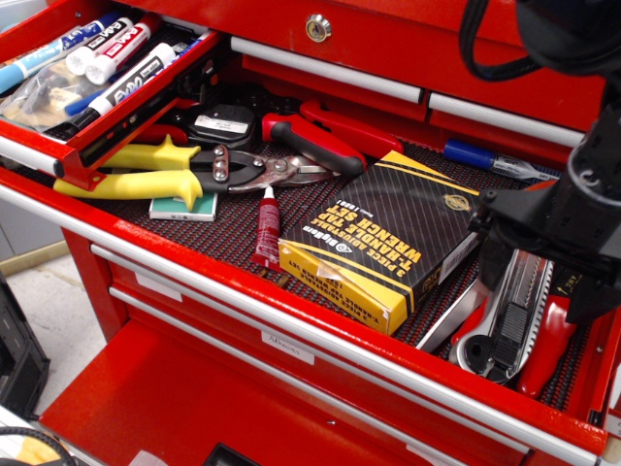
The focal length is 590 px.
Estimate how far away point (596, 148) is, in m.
0.263
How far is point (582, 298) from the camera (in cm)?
33.7
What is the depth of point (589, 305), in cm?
33.1
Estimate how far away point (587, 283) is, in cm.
34.0
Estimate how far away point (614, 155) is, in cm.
25.4
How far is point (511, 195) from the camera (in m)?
0.321
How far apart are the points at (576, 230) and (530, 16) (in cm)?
15.2
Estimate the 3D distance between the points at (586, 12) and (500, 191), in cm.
17.7
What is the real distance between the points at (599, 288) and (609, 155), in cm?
9.0
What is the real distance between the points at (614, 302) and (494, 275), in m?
0.065
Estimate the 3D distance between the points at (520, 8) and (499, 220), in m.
0.169
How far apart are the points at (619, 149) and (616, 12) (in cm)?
11.0
